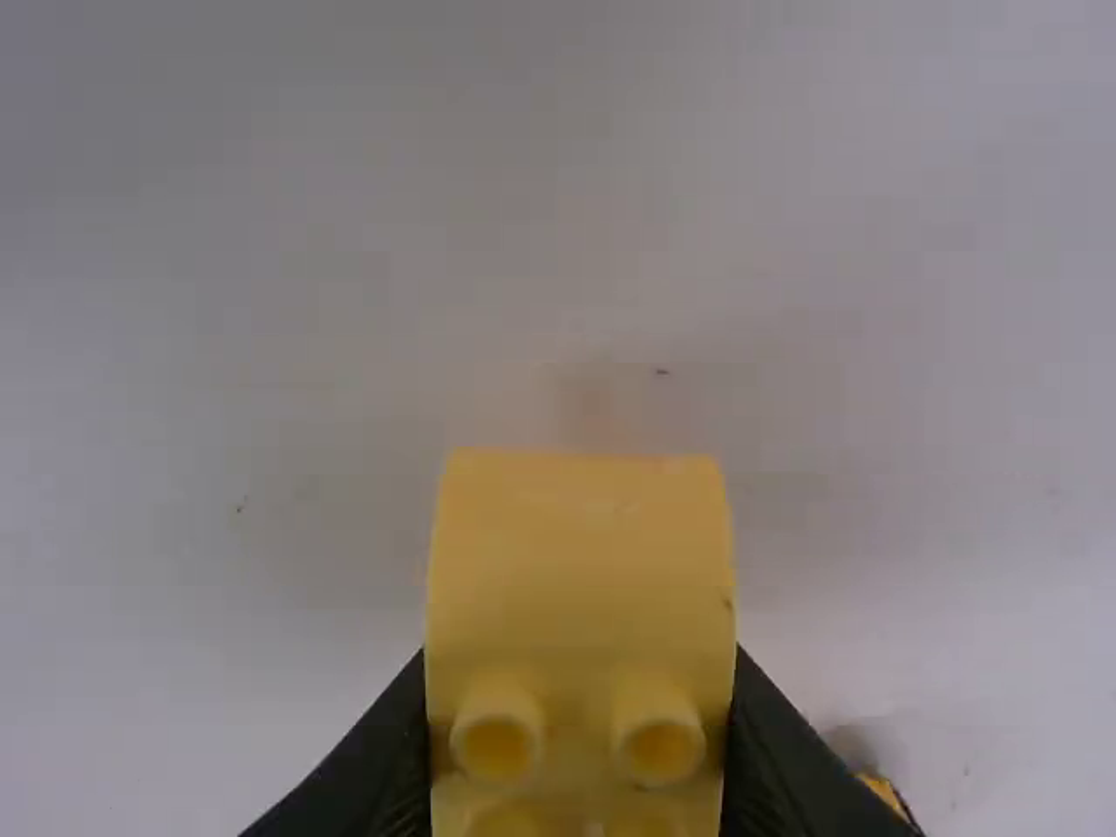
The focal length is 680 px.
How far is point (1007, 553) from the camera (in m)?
0.120
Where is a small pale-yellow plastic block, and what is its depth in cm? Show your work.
Location: (583, 619)
Endpoints: (426, 643), (734, 643)
Size in the image = 734 - 426 = 308 px
Real size ≈ 3.3 cm
Depth = focal length × real size / size in the image = 680 × 3.3 / 308 = 7.3 cm
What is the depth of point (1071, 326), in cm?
10.0
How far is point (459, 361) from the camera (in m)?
0.093
